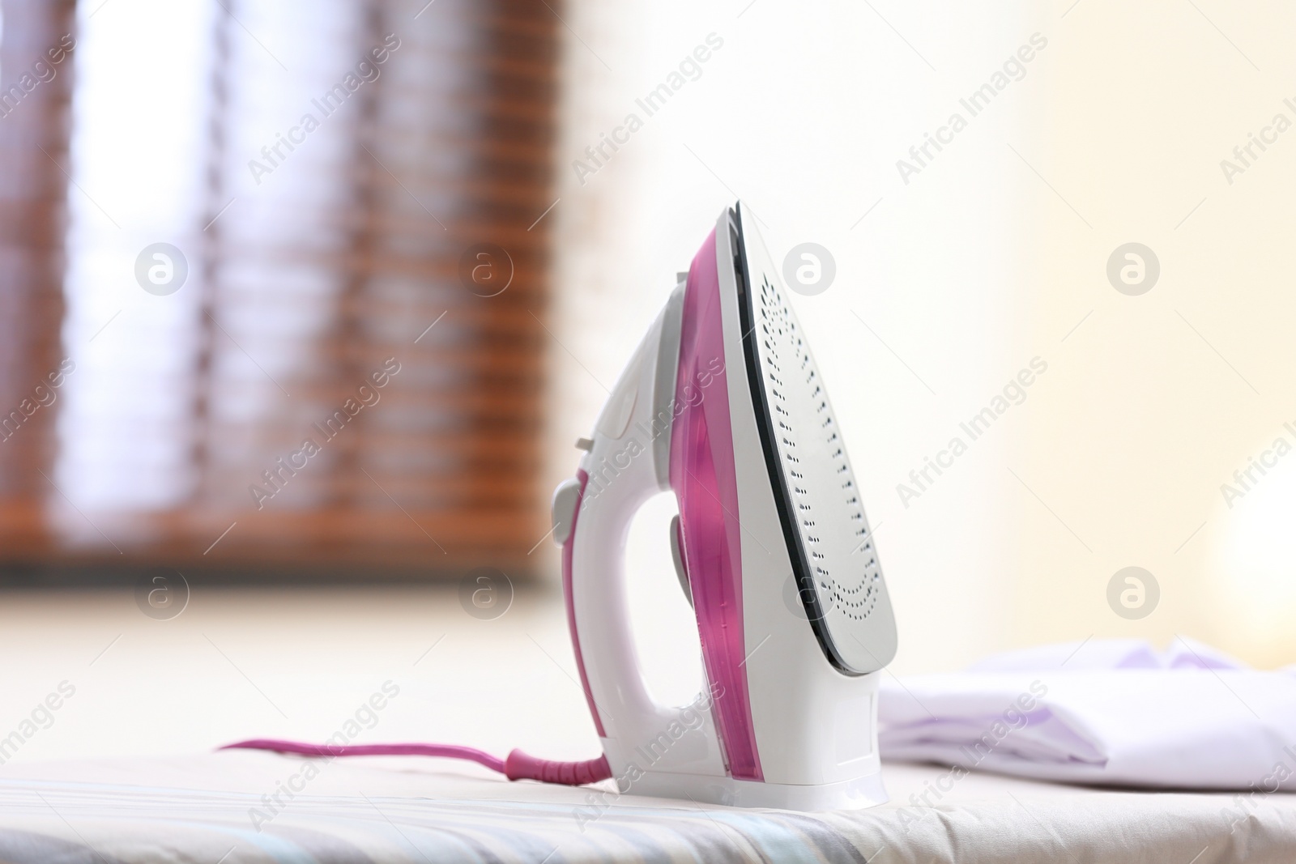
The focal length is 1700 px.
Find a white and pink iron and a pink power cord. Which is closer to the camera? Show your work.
White and pink iron: pixel (726, 556), depth ≈ 77.7 cm
Pink power cord: pixel (450, 751), depth ≈ 89.4 cm
Depths: 77.7 < 89.4
Answer: white and pink iron
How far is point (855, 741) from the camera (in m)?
0.783
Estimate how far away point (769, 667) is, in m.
0.764
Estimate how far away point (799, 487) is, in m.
0.772
